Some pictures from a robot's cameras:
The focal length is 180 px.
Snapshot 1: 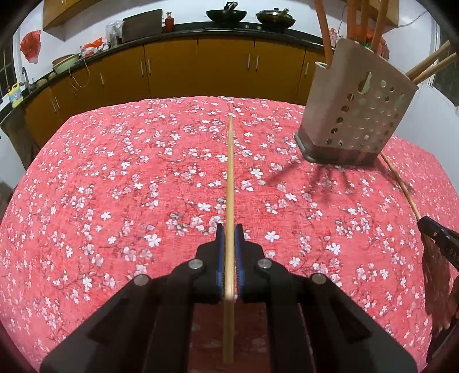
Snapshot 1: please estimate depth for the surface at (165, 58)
911 millimeters
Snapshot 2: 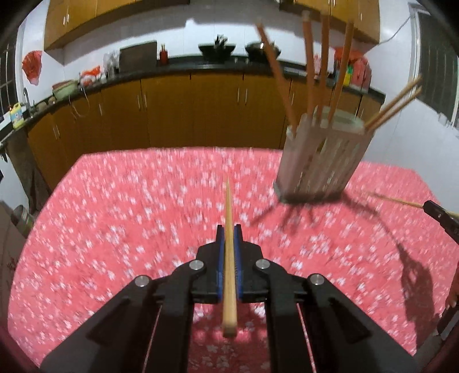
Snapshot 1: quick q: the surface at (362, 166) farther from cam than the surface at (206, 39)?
Nope
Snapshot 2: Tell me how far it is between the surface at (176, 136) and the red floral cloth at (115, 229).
1258 millimeters
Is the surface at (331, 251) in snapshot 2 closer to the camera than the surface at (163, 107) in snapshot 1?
Yep
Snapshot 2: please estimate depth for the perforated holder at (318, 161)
214 millimeters
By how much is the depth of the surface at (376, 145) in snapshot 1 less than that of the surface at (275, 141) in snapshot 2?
1304 millimeters
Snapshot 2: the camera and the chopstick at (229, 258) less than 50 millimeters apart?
Nope
